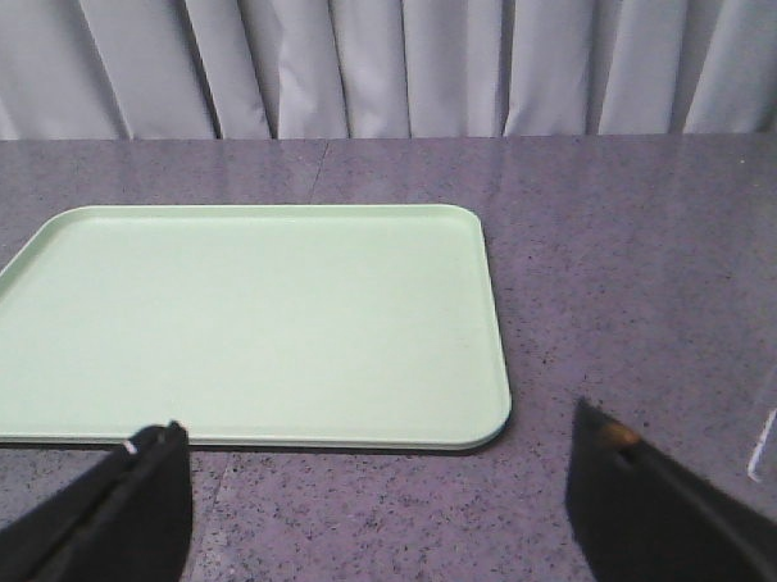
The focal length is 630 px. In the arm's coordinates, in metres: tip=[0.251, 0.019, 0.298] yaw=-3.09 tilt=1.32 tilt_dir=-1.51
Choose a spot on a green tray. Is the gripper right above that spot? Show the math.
Green tray: pixel (305, 326)
Going straight down, the gripper lands: below the picture
Error right in the picture: about -0.057 m
Error up in the picture: about 0.271 m
Picture right, in the arm's axes = (cos(yaw), sin(yaw)) = (cos(-3.09), sin(-3.09)) = (-0.999, -0.052)
Picture up, in the arm's axes = (-sin(yaw), cos(yaw)) = (0.052, -0.999)
Move = error right * picture right + error up * picture up = -0.057 * (-0.999, -0.052) + 0.271 * (0.052, -0.999) = (0.071, -0.268) m
Target = tip + move = (0.251, 0.019) + (0.071, -0.268) = (0.322, -0.249) m
Length of the move = sqrt(0.071^2 + (-0.268)^2) = 0.277 m
Lined up (within 0.02 m)? 0.277 >= 0.02, so no
